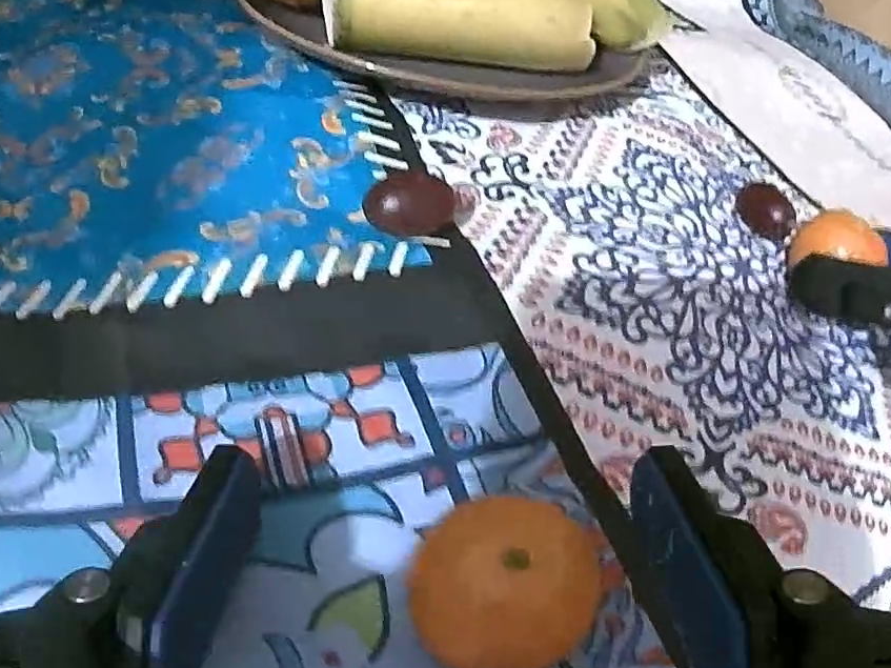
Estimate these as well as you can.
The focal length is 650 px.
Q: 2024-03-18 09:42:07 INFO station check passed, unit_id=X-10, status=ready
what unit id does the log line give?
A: the unit id is X-10.
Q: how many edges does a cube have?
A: twelve edges
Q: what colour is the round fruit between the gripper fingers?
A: it's orange.
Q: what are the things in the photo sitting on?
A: they're on a colourful patterned cloth with dark bands between its sections.
Q: what is distance of the mandarin at x=503, y=585 to the camera
Measure in centimetres. Round it. Digits only.
A: 9
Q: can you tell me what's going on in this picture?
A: a gripper is reaching toward a round orange fruit on a patterned cloth, with two dark red-brown oval things, another orange fruit and a dish holding a pale yellow cylinder further away.
